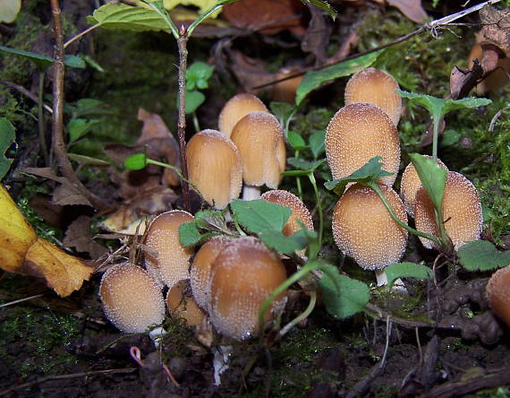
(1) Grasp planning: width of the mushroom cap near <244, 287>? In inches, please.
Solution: 0.8
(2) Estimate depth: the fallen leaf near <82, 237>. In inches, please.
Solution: 10.1
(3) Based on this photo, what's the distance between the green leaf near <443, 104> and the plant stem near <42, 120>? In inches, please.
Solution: 5.4
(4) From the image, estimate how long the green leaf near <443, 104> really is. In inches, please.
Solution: 1.1
